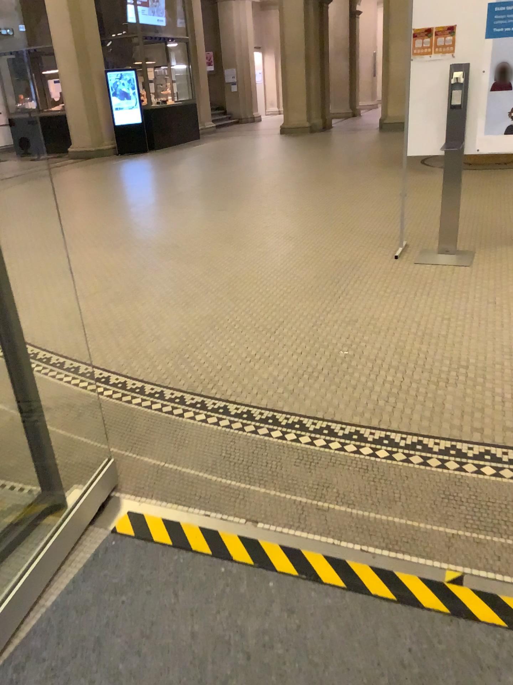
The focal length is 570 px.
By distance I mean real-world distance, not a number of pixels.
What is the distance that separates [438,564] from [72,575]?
1.10 metres

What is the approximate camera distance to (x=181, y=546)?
1.81 metres

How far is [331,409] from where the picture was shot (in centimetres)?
249

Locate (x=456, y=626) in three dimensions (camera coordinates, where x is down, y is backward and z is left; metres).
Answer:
(0.75, -1.47, -0.52)

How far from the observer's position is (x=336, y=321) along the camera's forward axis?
337cm

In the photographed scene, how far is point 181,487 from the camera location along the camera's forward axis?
208 centimetres

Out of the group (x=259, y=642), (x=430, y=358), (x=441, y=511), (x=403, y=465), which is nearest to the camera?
(x=259, y=642)

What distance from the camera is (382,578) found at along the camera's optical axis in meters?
1.63

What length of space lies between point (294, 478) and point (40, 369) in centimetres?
171

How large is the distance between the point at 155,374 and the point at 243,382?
0.48m

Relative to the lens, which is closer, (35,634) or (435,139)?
(35,634)

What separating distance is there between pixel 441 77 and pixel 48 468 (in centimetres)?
365

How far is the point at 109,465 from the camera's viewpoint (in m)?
2.09

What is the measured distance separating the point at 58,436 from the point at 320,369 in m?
1.27

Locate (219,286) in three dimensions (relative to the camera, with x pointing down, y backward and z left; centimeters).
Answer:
(-35, -409, 26)

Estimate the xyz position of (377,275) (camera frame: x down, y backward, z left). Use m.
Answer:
(-0.43, -4.09, -0.88)

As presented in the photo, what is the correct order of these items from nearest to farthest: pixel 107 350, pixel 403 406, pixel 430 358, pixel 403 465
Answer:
pixel 403 465
pixel 403 406
pixel 430 358
pixel 107 350

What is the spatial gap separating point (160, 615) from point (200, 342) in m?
1.81

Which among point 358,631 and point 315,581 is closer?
point 358,631

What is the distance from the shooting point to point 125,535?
1.87m

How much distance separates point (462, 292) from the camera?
3672 mm

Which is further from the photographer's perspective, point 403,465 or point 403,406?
point 403,406

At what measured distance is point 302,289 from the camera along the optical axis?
3.93m
